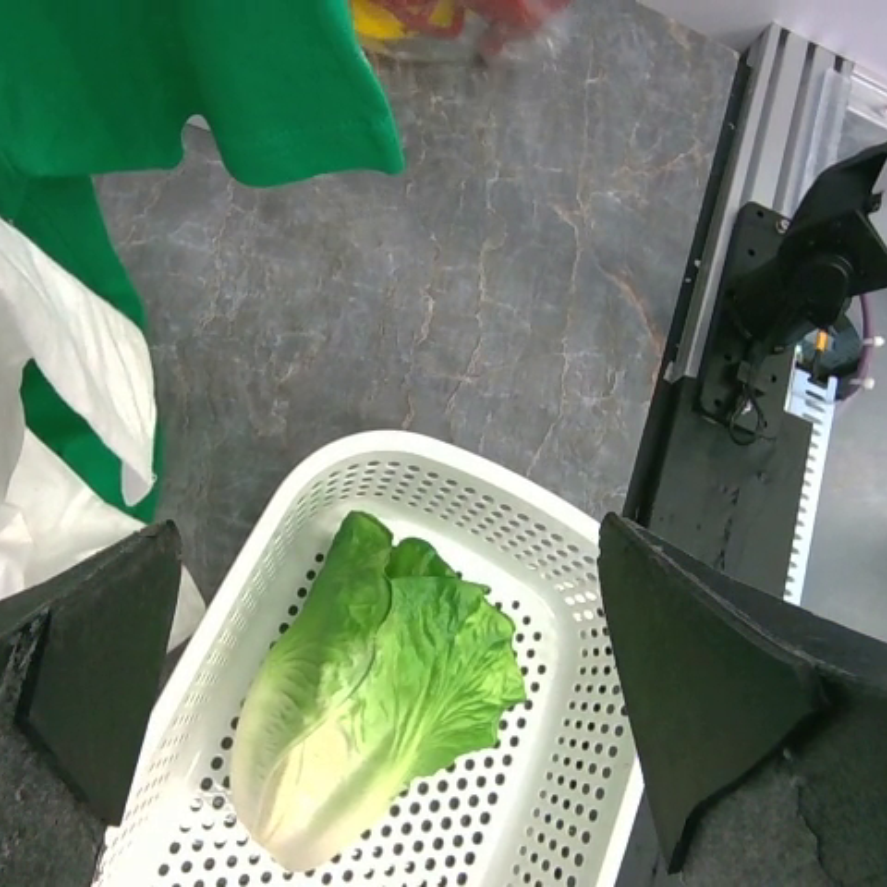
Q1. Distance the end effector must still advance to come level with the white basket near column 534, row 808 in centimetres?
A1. 2.7 centimeters

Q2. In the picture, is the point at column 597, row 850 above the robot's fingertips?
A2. no

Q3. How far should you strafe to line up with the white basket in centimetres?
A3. right by 8.5 centimeters

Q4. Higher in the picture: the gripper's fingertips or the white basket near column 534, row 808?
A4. the gripper's fingertips

